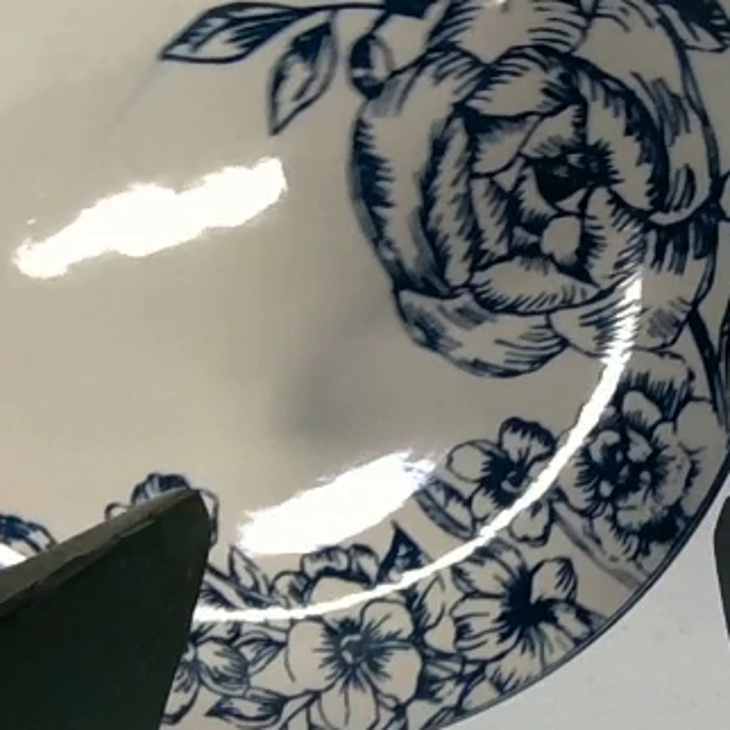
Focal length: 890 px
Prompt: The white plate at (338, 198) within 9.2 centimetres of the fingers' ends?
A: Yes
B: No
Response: A

